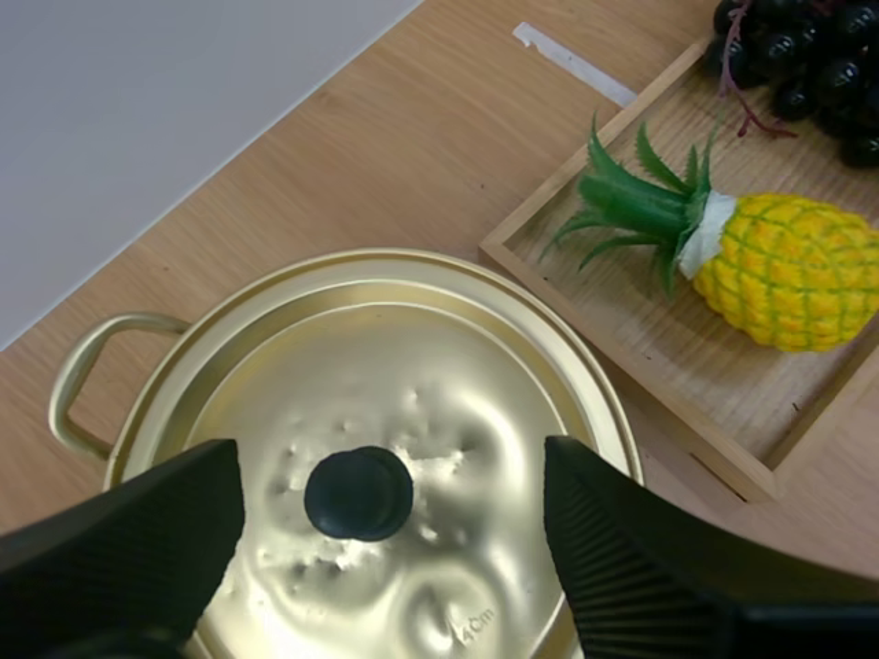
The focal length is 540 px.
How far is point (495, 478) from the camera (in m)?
0.167
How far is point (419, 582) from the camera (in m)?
0.157
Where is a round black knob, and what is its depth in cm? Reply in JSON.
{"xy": [359, 490], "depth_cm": 14.1}
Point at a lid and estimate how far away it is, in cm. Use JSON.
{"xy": [409, 356], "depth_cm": 18.2}
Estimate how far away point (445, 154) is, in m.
0.293
